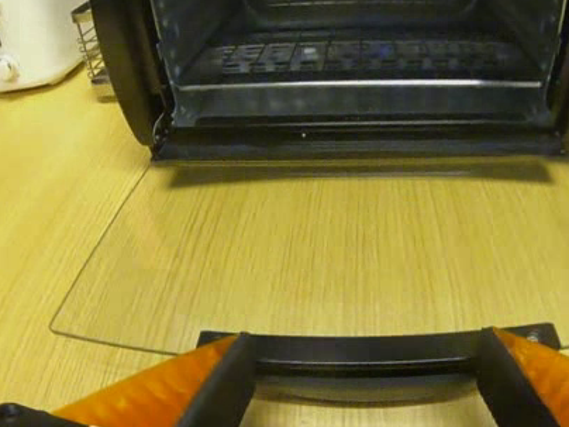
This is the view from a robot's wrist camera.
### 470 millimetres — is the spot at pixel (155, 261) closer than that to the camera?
Yep.

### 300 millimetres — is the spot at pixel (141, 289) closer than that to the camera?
Yep.

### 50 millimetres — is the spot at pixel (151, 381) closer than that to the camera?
Nope.

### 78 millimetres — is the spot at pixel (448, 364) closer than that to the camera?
Nope.

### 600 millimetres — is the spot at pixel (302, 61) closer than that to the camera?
Yep.

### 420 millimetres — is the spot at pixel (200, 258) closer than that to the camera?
Yep.

